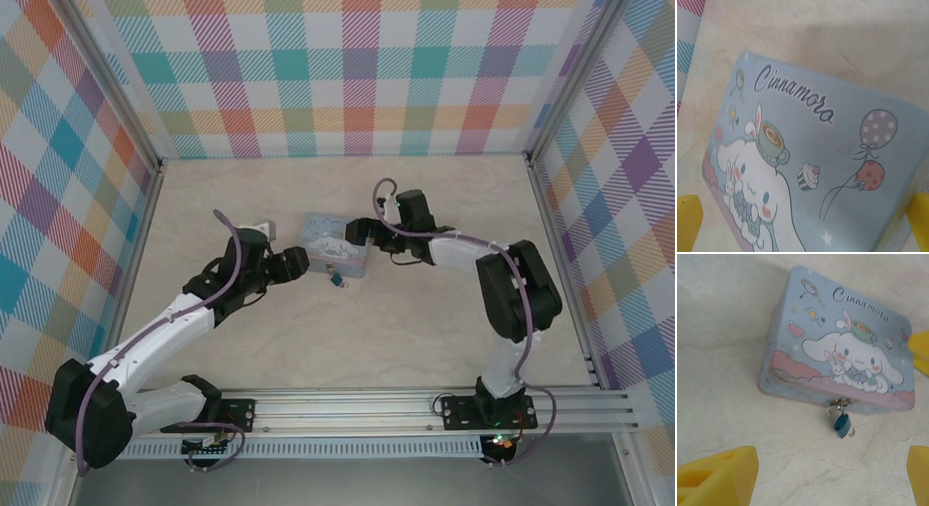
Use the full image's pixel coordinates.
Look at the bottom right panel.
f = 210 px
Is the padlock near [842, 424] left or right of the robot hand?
Right.
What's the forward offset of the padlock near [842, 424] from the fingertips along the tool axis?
~13.6 cm.
